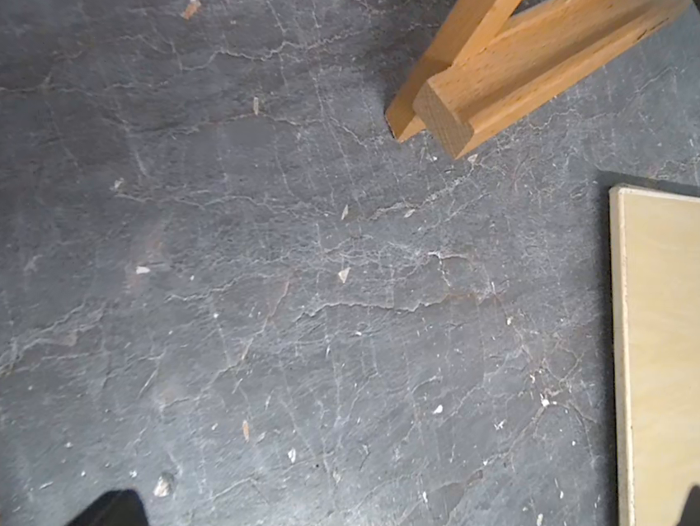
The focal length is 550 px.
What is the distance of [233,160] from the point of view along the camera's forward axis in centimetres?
20.7

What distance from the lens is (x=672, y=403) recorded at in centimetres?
32.9

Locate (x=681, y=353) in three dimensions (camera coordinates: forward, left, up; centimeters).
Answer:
(33.5, -20.9, -5.3)

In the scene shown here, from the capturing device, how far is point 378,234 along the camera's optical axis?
0.236 metres

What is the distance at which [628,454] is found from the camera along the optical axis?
11.61 inches

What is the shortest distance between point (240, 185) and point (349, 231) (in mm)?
48

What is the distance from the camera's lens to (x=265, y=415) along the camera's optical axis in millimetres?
213

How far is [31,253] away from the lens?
0.178 m

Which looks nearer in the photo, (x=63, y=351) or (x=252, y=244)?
(x=63, y=351)

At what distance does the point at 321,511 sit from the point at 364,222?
0.106 metres

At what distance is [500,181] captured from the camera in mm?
270

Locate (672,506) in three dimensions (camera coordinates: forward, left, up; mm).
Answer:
(326, -194, -135)

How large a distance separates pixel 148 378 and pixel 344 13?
152 millimetres

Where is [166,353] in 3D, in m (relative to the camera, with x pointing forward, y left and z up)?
(0.196, 0.061, -0.027)

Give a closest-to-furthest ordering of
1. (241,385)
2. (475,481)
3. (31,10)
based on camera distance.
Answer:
(31,10)
(241,385)
(475,481)

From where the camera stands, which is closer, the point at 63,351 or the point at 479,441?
the point at 63,351

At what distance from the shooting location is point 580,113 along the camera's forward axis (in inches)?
11.82

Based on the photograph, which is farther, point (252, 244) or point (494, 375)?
point (494, 375)

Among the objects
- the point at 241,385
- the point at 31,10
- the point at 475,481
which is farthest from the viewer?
the point at 475,481

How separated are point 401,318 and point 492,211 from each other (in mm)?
72

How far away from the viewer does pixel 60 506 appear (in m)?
0.183

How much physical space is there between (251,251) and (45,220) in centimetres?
6.5

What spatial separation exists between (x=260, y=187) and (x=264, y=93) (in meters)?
0.034
